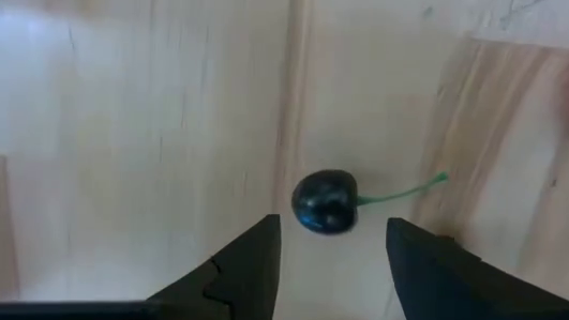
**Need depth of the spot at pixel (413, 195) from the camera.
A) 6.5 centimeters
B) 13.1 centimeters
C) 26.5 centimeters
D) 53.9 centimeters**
B) 13.1 centimeters

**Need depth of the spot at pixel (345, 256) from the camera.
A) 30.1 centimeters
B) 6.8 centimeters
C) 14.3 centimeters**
C) 14.3 centimeters

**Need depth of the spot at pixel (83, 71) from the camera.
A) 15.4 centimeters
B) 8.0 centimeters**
A) 15.4 centimeters

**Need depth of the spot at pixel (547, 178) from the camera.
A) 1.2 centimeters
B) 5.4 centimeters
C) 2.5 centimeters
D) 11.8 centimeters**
D) 11.8 centimeters

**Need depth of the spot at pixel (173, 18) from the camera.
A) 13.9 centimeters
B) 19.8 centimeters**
A) 13.9 centimeters

